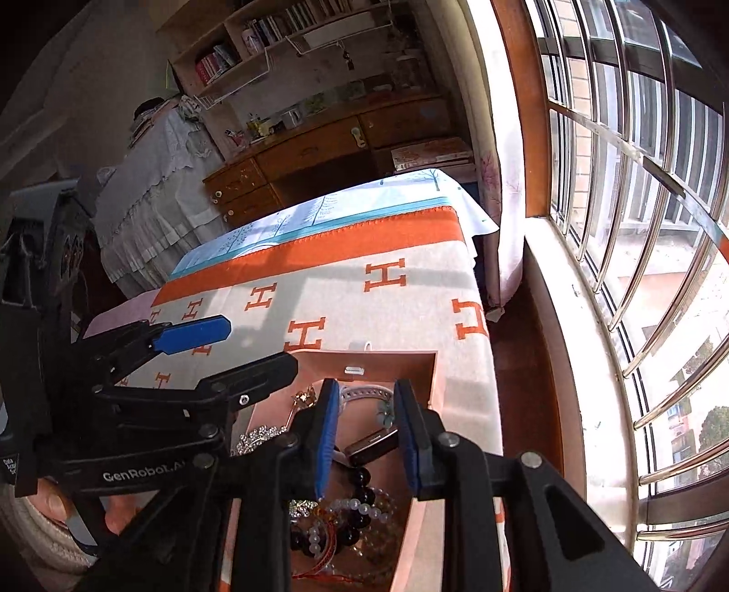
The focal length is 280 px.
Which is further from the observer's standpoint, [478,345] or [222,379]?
[478,345]

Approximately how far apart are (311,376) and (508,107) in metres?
0.632

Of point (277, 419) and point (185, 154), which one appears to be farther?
point (185, 154)

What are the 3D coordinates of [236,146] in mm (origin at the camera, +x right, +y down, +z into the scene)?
(-754, -975, 1287)

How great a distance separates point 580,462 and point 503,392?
0.384 m

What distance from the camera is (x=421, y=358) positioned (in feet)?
0.572

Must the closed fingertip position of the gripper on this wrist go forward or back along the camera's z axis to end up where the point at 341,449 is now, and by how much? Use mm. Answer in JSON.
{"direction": "forward", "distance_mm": 64}

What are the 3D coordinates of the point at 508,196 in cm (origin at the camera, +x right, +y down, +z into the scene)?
(35.1, -29.0, 57.8)

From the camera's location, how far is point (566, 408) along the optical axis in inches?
19.65

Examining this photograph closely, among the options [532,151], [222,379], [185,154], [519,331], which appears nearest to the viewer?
[222,379]

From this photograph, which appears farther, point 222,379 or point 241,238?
point 241,238

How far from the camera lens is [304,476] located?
0.067 m

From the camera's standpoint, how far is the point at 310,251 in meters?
0.384

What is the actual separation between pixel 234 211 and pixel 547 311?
1419 millimetres

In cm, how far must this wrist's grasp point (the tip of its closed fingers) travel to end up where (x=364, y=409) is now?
8.8

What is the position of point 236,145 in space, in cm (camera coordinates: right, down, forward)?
(-75.1, -98.0, 128.5)

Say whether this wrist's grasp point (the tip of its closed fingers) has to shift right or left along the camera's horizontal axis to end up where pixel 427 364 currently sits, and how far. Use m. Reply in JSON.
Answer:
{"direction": "right", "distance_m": 0.039}

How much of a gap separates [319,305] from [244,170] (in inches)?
43.94

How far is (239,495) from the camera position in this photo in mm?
63

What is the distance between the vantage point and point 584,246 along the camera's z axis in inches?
21.60

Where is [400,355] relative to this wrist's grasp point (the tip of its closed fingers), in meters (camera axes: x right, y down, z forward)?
(0.022, -0.009, 0.049)

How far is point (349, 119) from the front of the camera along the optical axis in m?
0.864

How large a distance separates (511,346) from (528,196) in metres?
0.496

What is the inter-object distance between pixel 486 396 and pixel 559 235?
78.5 cm

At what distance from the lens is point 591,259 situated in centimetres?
54.7

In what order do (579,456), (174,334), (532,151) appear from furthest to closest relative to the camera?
(532,151) > (579,456) > (174,334)

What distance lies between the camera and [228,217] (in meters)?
1.289
